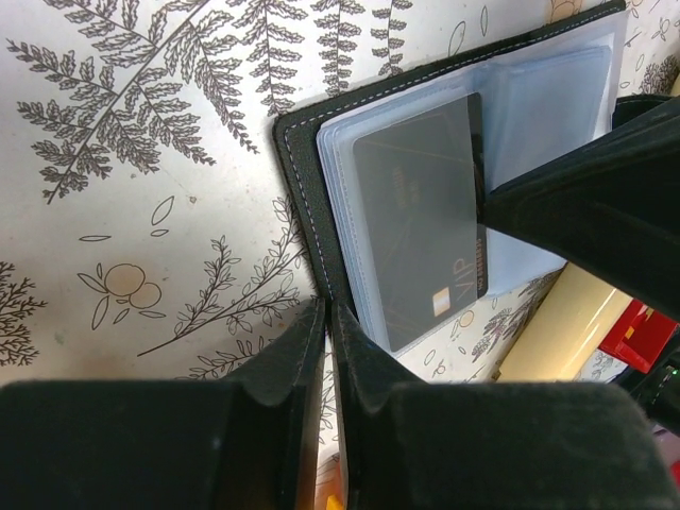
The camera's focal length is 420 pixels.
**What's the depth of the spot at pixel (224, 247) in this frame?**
I'd say 12.5 centimeters.

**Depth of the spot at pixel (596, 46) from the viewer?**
It's 16.0 centimeters away.

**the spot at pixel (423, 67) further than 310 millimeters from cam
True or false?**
false

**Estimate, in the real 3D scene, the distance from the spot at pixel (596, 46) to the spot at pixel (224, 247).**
roughly 16.0 centimeters

